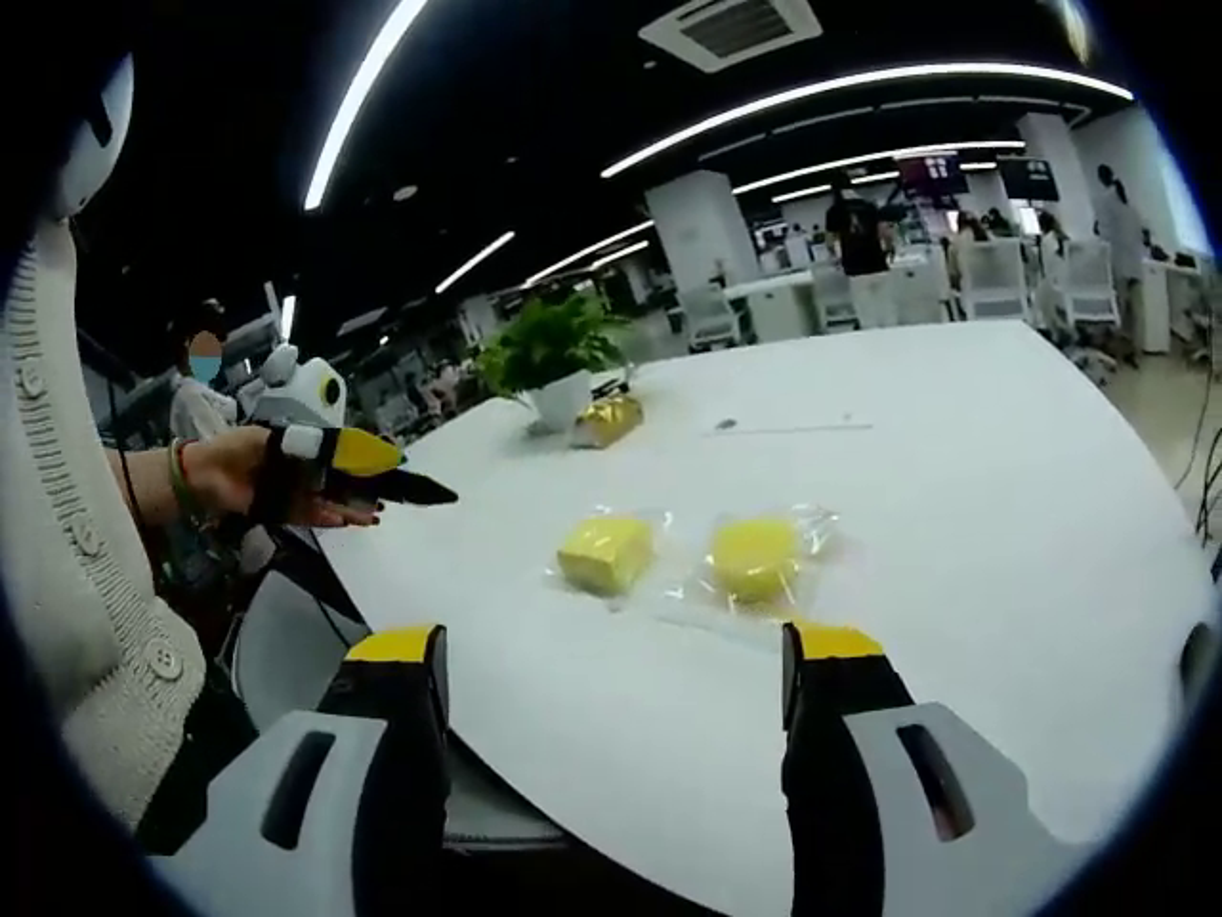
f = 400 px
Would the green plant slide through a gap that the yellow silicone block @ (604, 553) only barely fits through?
no

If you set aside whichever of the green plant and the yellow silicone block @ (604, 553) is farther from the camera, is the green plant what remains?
no

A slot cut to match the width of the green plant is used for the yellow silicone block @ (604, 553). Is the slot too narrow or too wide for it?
too wide

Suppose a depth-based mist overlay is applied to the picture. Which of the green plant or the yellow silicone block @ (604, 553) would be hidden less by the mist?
the yellow silicone block

